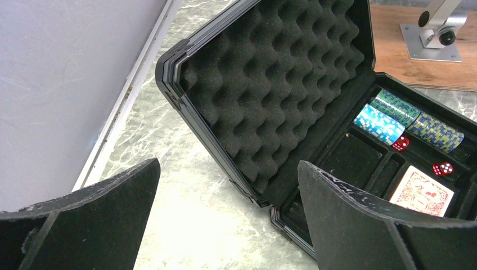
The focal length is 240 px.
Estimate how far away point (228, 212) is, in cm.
36.3
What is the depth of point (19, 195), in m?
0.327
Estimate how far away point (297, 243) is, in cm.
31.5
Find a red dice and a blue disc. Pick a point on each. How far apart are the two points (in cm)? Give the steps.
Red dice: pixel (442, 169), depth ≈ 36.4 cm
Blue disc: pixel (373, 121), depth ≈ 38.1 cm
Difference in the image plane ≈ 12.2 cm
Depth difference = 38.1 - 36.4 = 1.7 cm
Total distance = √(difference in the image plane² + depth difference²) = √(12.2² + 1.7²) = 12.3 cm
